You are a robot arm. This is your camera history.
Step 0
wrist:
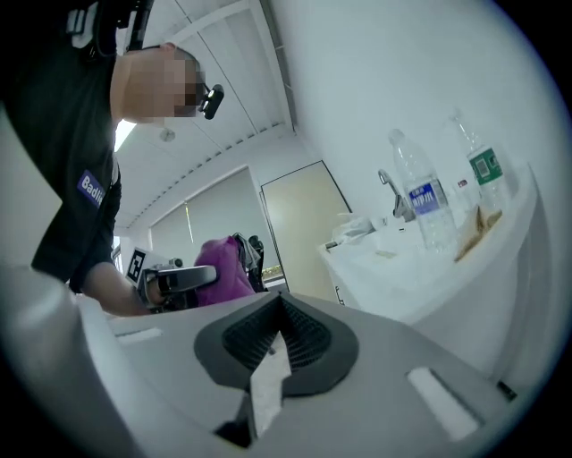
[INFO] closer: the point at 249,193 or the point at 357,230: the point at 357,230
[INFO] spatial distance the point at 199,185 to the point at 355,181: 2.78 metres
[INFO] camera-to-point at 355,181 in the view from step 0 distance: 1.07 metres
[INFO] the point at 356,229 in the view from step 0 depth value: 0.84 metres
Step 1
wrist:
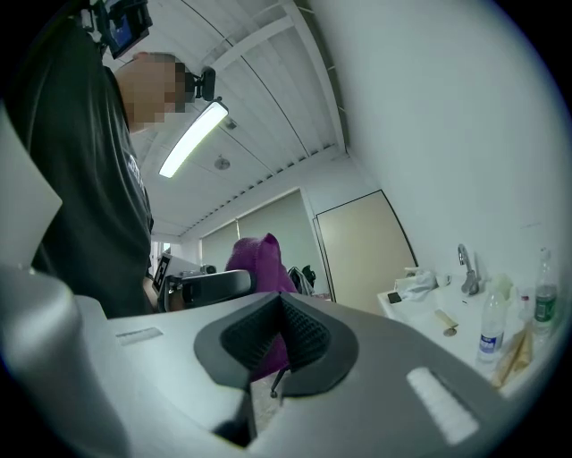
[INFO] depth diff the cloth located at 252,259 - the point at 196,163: -1.63 metres
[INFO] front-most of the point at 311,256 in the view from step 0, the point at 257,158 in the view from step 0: the point at 311,256 in the view from step 0
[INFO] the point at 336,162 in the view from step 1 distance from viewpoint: 2.15 metres
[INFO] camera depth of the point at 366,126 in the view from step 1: 1.06 metres
